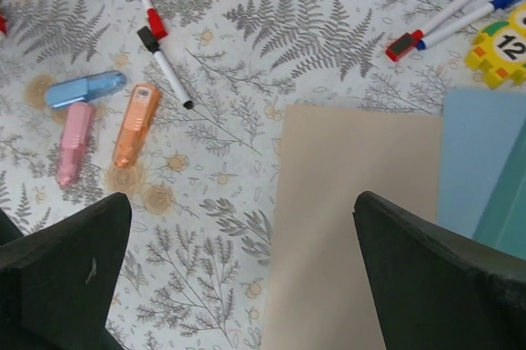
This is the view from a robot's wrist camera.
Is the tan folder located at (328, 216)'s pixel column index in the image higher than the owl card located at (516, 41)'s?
no

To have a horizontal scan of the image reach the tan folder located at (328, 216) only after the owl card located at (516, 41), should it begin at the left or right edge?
right

